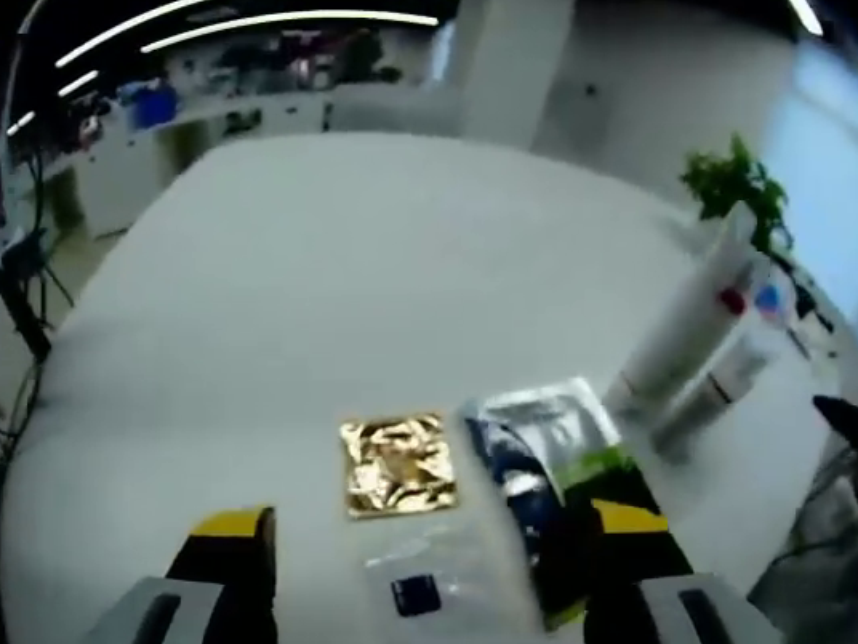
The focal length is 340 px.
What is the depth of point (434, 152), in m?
0.69
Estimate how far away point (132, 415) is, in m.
0.18
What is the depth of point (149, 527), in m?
0.14
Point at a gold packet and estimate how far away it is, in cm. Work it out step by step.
Location: (396, 463)
Opposite edges: (346, 470), (450, 460)
Size in the image = √((450 - 346)² + (470 - 460)²) = 104 px
Real size ≈ 6.2 cm
Distance from the camera = focal length · real size / size in the image = 340 · 6.2 / 104 = 20.3 cm
